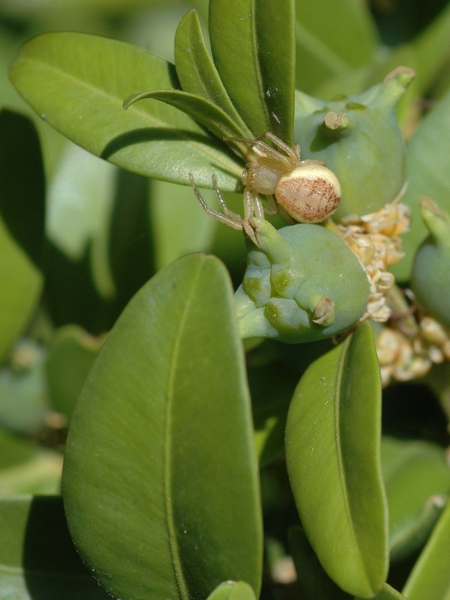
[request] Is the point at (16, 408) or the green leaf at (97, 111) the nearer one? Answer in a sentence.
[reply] From the camera's viewpoint, the closer of the point at (16, 408) and the green leaf at (97, 111) is the green leaf at (97, 111).
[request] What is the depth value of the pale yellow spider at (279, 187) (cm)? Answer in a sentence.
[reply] The pale yellow spider at (279, 187) appears at a camera distance of 6.1cm.
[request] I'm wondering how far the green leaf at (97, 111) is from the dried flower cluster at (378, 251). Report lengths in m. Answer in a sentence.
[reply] The straight-line distance between the dried flower cluster at (378, 251) and the green leaf at (97, 111) is 0.021m.
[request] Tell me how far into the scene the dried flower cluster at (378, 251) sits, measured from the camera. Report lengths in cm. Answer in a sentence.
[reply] The dried flower cluster at (378, 251) appears at a camera distance of 6.5cm.
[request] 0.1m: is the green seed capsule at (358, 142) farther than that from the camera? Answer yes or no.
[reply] No.
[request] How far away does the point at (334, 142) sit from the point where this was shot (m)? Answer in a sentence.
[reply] Relative to the camera, the point at (334, 142) sits at a depth of 0.061m.
